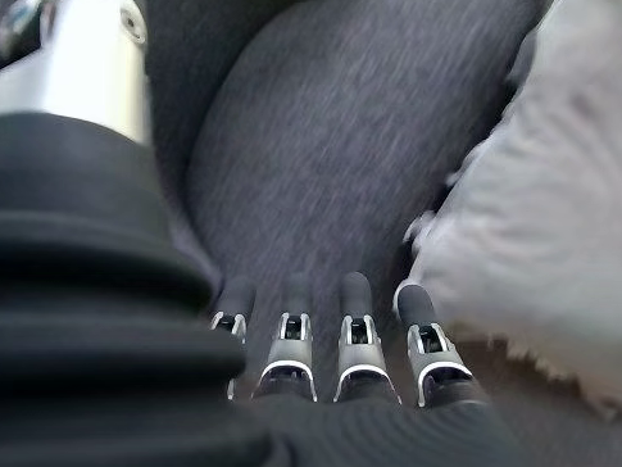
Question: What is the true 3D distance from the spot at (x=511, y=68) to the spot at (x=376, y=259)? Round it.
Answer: approx. 25 cm

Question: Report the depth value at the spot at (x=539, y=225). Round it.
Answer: approx. 37 cm

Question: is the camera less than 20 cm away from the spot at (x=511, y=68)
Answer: no

